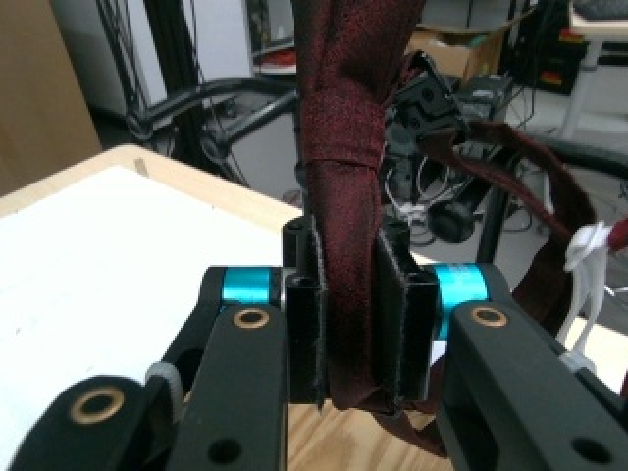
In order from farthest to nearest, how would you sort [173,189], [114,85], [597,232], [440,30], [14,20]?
[440,30] → [114,85] → [14,20] → [173,189] → [597,232]

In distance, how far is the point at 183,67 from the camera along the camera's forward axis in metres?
1.246

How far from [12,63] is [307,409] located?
72.99 inches

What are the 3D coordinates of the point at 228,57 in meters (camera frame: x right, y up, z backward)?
(-0.480, 0.999, -2.375)

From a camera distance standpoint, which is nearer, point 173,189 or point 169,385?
point 169,385

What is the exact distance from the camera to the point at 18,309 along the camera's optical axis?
1.148 ft

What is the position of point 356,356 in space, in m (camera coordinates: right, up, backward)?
(0.009, -0.025, -0.088)

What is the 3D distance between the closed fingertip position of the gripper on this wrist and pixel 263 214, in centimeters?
36.2

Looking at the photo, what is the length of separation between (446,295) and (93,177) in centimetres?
55.2

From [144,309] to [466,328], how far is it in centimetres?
32.6

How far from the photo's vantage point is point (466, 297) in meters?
0.081

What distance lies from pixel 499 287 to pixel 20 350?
357 millimetres

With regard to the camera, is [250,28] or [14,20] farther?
[250,28]

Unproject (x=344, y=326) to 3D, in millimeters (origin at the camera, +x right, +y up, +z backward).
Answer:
(6, -19, -88)

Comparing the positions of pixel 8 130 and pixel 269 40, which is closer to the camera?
pixel 8 130

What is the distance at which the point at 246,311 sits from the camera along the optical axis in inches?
2.80

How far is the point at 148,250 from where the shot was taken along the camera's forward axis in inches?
15.99

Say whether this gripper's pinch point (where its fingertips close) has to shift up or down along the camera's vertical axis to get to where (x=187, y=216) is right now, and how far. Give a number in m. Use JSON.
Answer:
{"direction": "up", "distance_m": 0.026}

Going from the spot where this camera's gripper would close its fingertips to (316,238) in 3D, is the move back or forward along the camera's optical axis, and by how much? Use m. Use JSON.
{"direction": "back", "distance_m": 0.024}

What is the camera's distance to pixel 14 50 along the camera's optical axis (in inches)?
60.01

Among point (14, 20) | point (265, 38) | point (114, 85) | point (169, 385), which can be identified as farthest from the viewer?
point (265, 38)

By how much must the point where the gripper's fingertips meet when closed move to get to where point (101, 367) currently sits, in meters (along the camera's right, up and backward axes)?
(-0.157, -0.089, -0.187)

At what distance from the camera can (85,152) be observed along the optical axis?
6.101ft

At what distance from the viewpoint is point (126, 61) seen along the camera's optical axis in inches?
44.60

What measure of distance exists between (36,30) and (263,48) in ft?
4.713

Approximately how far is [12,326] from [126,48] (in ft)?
3.307

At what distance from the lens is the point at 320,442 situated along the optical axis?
24.2 centimetres
